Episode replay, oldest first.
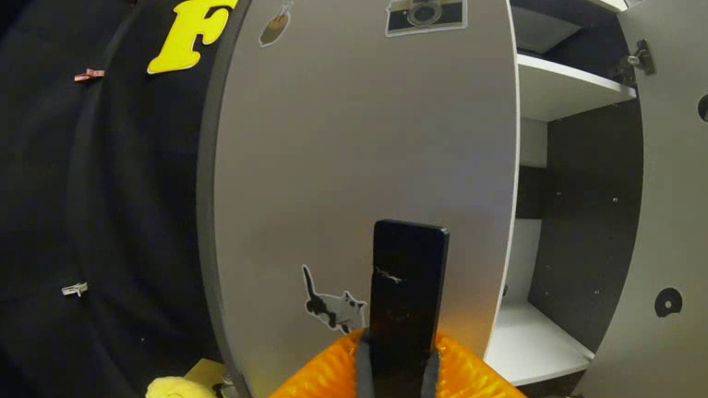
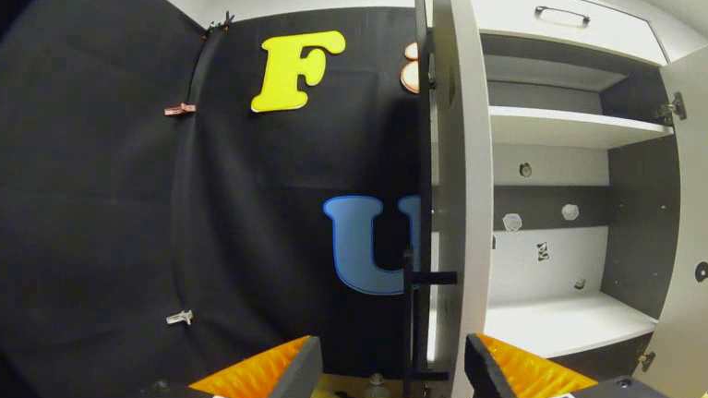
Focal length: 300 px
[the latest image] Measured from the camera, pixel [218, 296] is 0.834 m away.
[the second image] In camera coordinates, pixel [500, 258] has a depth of 0.647 m.
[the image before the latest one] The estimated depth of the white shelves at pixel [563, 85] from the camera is 0.296 m.
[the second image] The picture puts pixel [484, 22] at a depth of 0.371 m.
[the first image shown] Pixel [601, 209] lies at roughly 0.336 m from the camera.
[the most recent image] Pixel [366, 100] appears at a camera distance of 0.796 m.
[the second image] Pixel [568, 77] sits 0.511 m from the camera.
